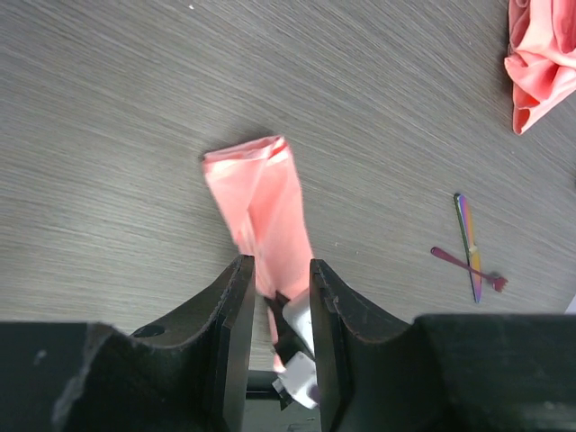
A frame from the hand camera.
From the camera's viewpoint, the closer of the spot at pixel 26,418 and the spot at pixel 400,31 is the spot at pixel 26,418.
The spot at pixel 63,109 has a depth from the camera of 25.2 cm.
Measured from the camera, the spot at pixel 204,149 is 30.4 cm away.
